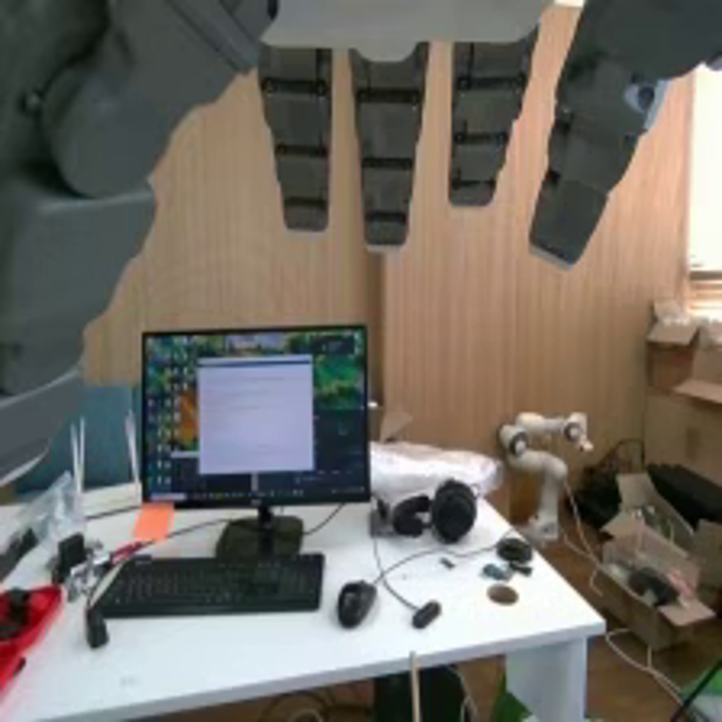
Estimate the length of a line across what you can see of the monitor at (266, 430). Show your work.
Actual size ≈ 52.3 cm
Edge pixels: (142, 434), (364, 428)
Size in the image = √((364 − 142)² + (434 − 428)²) = 222 px
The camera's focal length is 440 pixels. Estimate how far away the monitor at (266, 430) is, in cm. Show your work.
Depth = focal length × actual size / size in the image = 440 × 52.3 / 222 = 103.7 cm
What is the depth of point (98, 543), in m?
1.063
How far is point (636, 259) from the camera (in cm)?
304.5
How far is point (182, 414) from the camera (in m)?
1.038
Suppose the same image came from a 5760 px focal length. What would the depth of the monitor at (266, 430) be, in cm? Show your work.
Depth = focal length × actual size / size in the image = 5760 × 52.3 / 222 = 1357.0 cm
